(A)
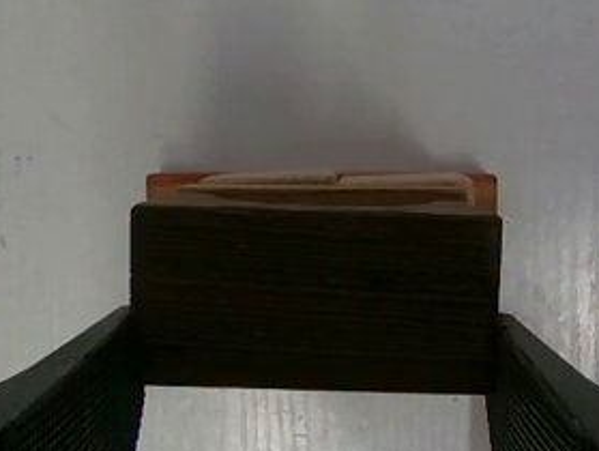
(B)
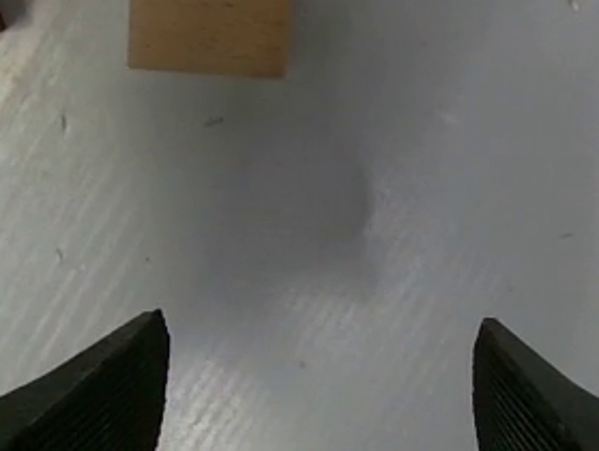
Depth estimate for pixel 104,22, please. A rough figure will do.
~18 cm.

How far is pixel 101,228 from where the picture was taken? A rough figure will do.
~20 cm.

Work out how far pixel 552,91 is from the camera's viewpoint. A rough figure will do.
~20 cm.

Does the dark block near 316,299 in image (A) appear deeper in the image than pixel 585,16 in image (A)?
No.

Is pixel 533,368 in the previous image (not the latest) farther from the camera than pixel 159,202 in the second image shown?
No.

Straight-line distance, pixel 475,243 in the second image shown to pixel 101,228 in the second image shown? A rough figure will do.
~9 cm.

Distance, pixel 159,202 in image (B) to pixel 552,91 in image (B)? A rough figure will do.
~10 cm.

